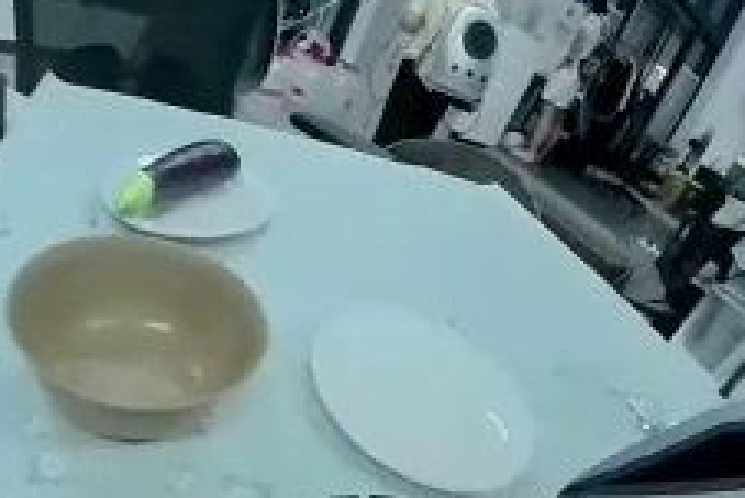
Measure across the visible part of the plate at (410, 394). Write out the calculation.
Physical size ≈ 14.8 cm
Edges: (324, 331), (520, 471)
Size in the image = √((520 − 324)² + (471 − 331)²) = 241 px
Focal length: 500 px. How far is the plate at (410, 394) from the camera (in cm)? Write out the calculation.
Distance = focal length × physical size ÷ size in the image = 500 × 14.8 ÷ 241 = 30.7 cm
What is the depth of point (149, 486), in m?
0.189
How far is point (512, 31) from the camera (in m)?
3.586
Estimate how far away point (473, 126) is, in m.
3.946
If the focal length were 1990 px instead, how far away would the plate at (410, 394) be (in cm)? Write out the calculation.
Distance = focal length × physical size ÷ size in the image = 1990 × 14.8 ÷ 241 = 122.2 cm
